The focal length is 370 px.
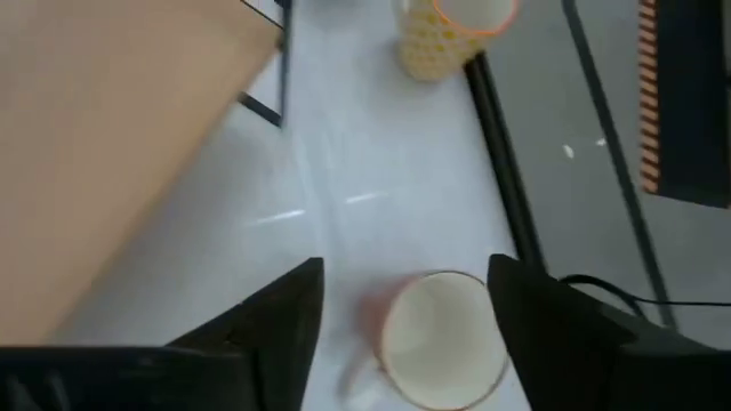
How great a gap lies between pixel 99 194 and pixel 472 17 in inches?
12.67

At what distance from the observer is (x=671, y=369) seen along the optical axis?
48 mm

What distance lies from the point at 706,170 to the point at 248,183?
205.9 cm

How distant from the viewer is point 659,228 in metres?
1.51

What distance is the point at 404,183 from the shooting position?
379mm

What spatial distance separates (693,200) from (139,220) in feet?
6.75

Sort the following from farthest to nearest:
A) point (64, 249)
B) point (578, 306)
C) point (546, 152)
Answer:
point (546, 152) > point (64, 249) > point (578, 306)

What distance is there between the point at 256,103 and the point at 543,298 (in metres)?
0.34

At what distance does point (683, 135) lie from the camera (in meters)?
1.62

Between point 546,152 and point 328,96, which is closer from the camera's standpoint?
point 328,96

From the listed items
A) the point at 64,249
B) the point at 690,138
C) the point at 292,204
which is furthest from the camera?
the point at 690,138

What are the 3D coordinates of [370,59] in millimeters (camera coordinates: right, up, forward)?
(4, 158, 393)

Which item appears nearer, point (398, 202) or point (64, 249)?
point (64, 249)

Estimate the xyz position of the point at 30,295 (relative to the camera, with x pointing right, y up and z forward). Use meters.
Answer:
(-0.159, -0.041, 0.172)

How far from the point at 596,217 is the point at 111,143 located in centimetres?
163.1

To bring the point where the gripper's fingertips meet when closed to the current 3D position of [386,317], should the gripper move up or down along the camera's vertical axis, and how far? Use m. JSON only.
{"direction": "down", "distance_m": 0.051}

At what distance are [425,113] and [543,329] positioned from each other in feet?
1.13

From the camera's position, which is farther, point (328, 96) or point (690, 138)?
point (690, 138)

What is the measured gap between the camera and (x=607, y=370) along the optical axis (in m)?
0.06

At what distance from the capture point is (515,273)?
90mm

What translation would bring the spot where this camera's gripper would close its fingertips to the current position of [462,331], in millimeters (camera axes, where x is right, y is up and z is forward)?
(52, -63, 135)

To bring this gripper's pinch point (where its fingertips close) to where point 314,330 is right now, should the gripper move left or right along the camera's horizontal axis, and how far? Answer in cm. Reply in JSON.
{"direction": "left", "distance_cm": 2.4}

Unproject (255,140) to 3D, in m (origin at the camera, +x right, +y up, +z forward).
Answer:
(-0.106, 0.064, 0.351)

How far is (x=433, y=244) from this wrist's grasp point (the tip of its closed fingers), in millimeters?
272

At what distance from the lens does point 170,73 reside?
0.20 metres

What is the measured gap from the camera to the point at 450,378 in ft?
0.78

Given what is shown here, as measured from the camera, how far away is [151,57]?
0.658 feet
